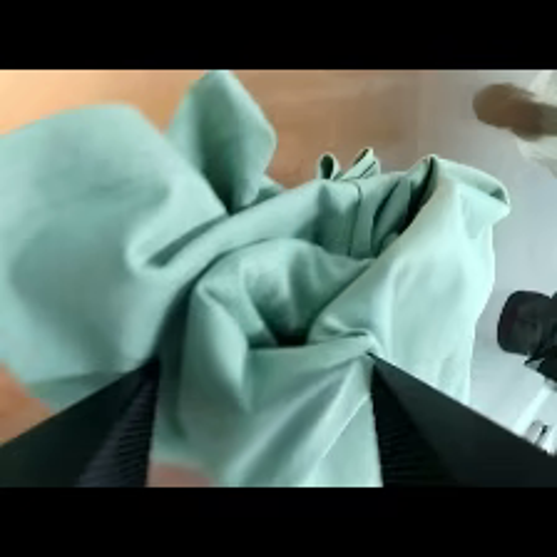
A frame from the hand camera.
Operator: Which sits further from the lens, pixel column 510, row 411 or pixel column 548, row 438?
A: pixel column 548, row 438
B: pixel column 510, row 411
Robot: A
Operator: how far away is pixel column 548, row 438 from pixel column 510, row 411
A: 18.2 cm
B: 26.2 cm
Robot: A
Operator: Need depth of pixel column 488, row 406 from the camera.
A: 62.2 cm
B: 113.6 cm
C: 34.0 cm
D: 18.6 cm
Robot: A
